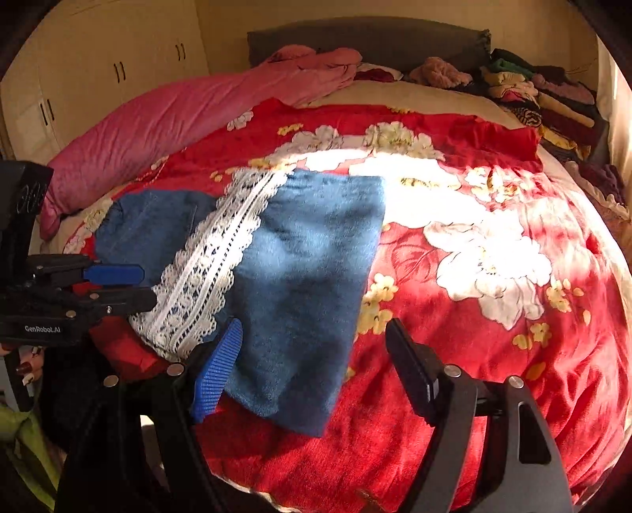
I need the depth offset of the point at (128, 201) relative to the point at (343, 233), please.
5.5 centimetres farther.

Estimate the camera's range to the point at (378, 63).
Maybe 132.7 centimetres.

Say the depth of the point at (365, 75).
The point at (365, 75) sits about 127.0 centimetres away.

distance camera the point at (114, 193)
It's roughly 44.1 centimetres from the lens.

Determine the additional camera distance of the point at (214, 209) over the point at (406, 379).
It's 16.2 centimetres deeper.

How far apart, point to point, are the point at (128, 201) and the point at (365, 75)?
Straight line: 166.9 centimetres.

